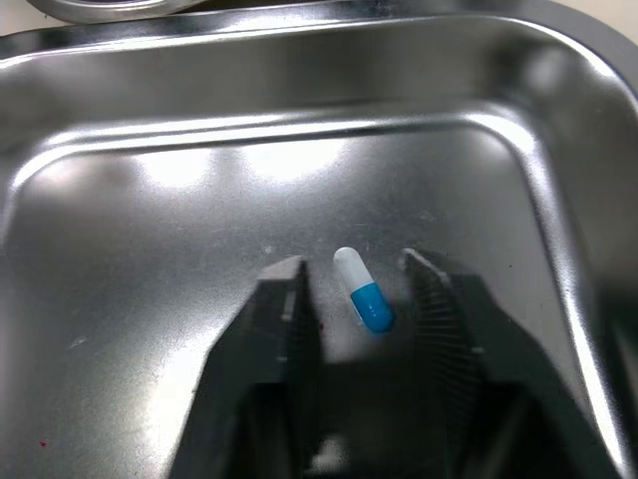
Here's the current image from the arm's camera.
Measured from the camera, pixel <545, 42> is 102 mm away.
Comparing pixel <595, 337> and pixel <118, 161>, the more distant object is pixel <118, 161>.
The camera sees pixel <403, 20> at a depth of 109 mm.
The estimated depth of pixel <468, 125> from the camera is 116 mm.
A straight line from pixel <468, 125> to pixel <545, 42> would be 28 mm long.
From the viewpoint of this photo, pixel <33, 241> is 110 mm away.
From the lens, pixel <19, 214> is about 114 mm away.
